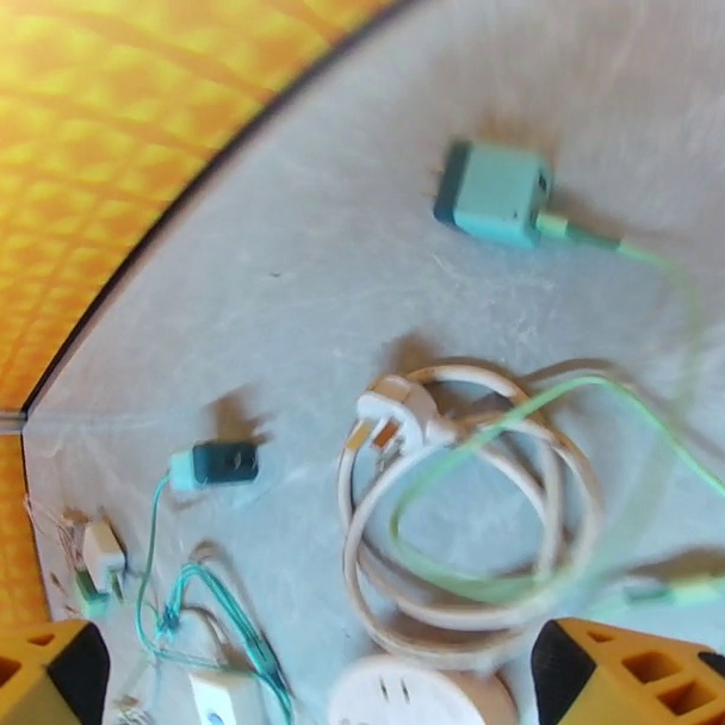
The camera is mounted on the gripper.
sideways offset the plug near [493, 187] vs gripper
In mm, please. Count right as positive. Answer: +69
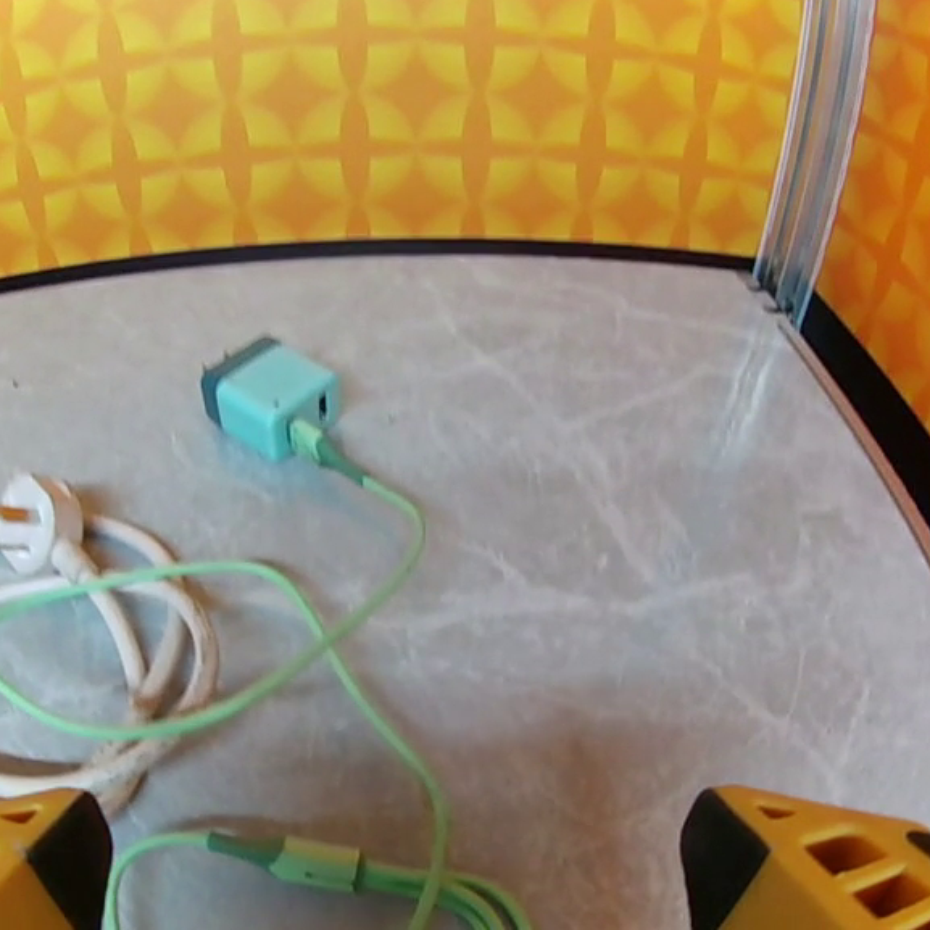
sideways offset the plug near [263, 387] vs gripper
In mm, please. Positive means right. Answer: -55
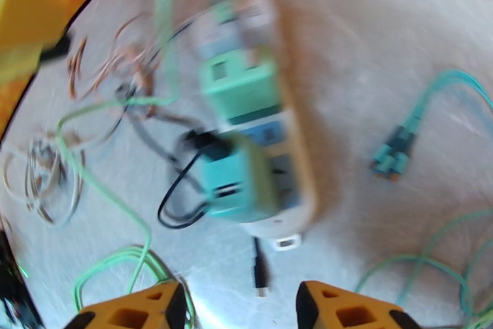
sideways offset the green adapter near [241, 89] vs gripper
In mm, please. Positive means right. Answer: -2
